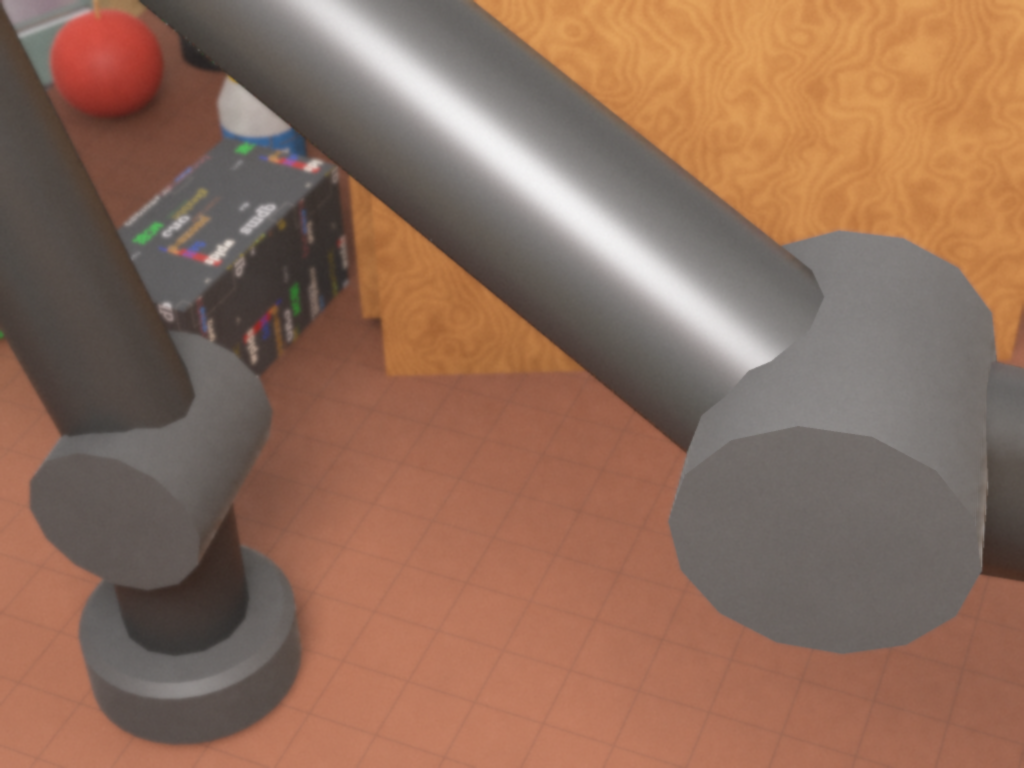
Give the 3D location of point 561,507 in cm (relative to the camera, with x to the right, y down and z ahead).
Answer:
(2.2, 5.4, 75.8)

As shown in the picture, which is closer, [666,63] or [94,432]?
[94,432]

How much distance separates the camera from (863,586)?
1.172 feet

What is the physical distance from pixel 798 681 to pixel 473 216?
36.4cm

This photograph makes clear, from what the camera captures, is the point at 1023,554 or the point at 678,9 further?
the point at 678,9

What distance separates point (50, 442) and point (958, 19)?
44.6 cm

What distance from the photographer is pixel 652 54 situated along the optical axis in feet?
2.368

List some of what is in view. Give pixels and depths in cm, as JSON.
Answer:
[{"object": "box", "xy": [243, 248], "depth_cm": 78.9}]

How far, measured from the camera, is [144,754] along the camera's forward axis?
657 millimetres

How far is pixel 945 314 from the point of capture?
0.370 m

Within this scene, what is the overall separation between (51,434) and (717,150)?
1.096ft

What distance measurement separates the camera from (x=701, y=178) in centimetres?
76.2

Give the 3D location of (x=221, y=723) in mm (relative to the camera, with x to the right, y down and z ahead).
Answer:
(-110, 129, 652)

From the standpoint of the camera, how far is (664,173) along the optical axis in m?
0.372

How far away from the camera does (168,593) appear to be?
62.8 centimetres

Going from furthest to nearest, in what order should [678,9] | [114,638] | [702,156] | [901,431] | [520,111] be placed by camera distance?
[702,156]
[678,9]
[114,638]
[520,111]
[901,431]

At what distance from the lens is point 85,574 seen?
732 millimetres

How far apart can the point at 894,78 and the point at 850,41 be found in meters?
0.027
